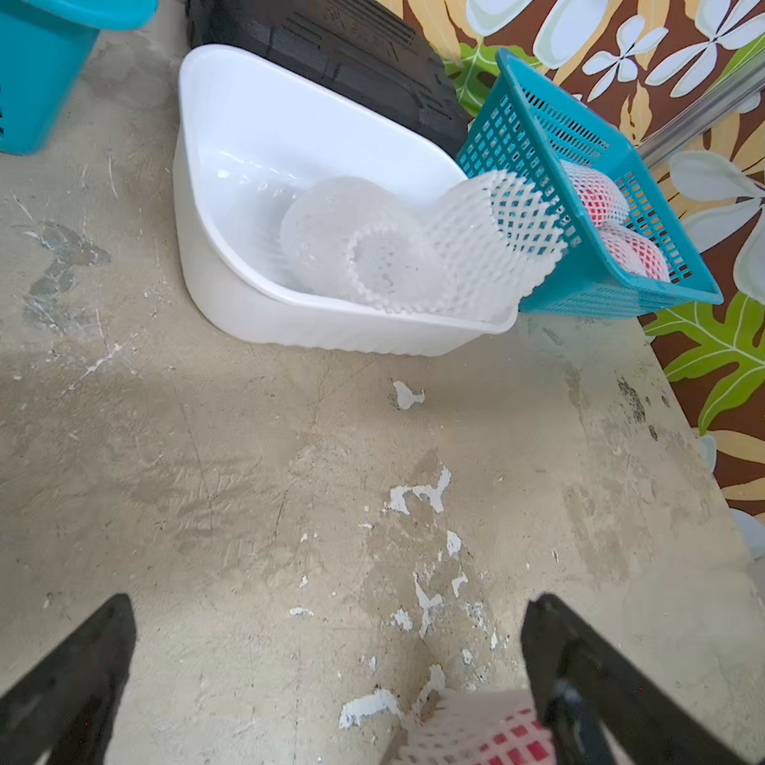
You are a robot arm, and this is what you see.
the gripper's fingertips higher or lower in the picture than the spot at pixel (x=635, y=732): higher
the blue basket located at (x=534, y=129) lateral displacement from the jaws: right by 18.1 cm
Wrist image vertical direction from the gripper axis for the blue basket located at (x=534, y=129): up
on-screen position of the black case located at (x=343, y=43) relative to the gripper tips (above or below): above
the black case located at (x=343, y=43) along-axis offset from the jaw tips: 33.4 cm
